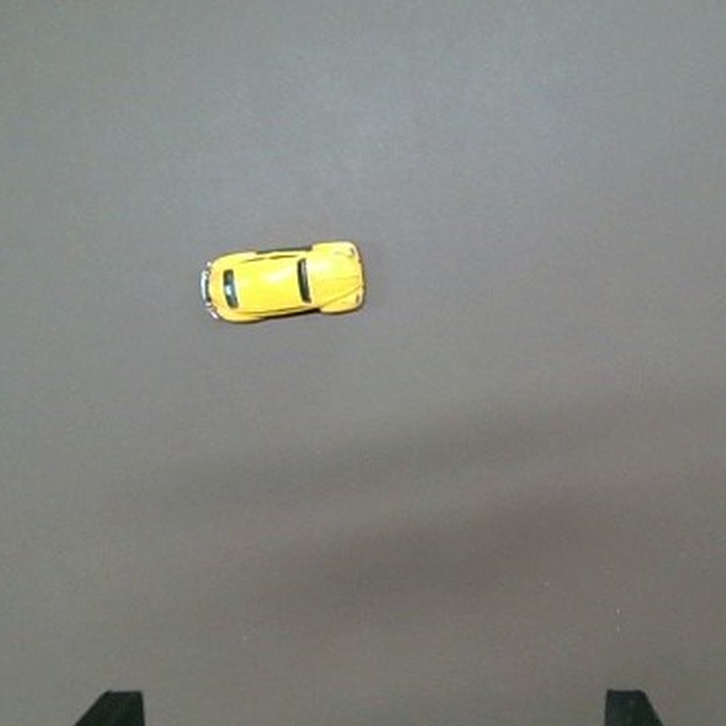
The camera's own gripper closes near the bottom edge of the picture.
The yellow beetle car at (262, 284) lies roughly 39.9 centimeters from the fingertips.
